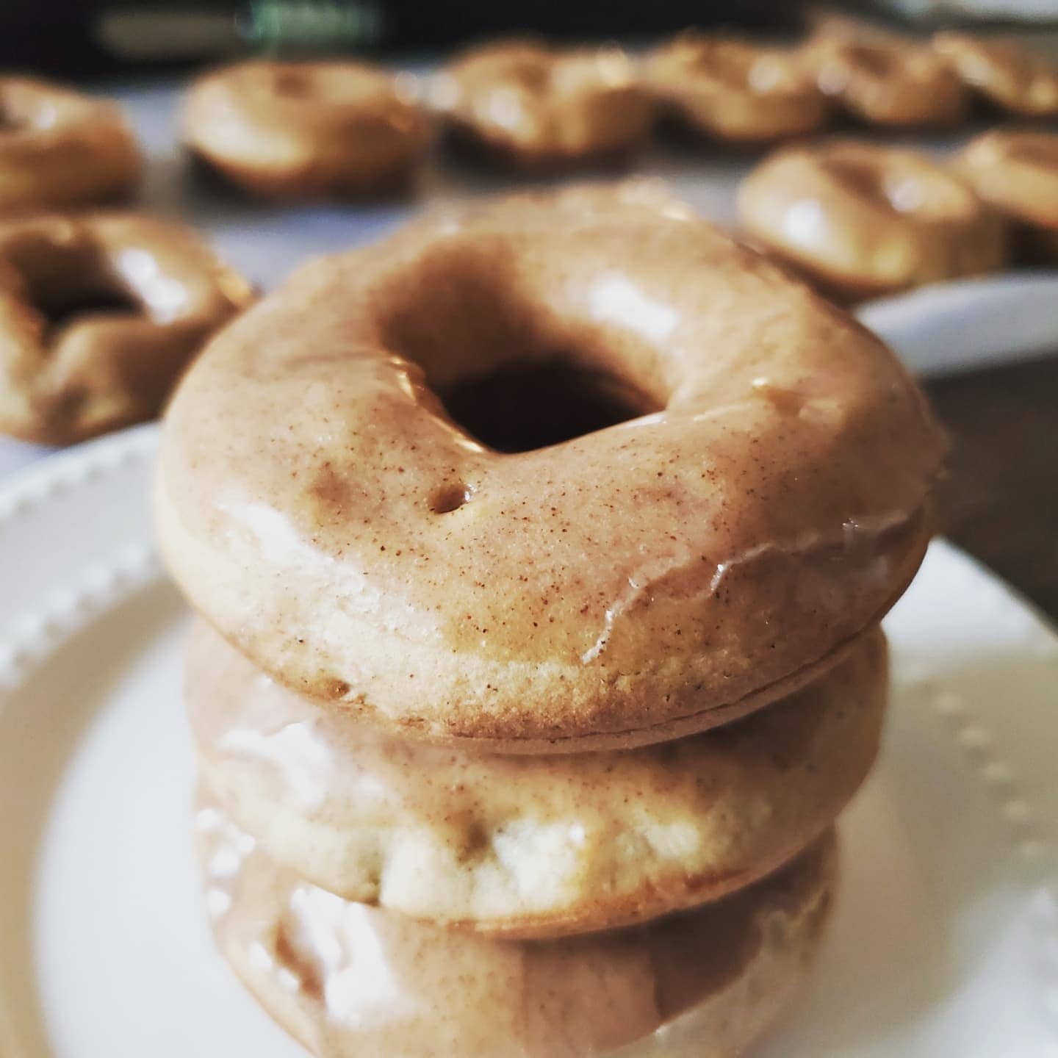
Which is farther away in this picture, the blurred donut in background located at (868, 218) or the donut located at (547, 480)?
The blurred donut in background.

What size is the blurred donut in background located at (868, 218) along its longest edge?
72 millimetres.

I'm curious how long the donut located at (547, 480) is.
89 millimetres.

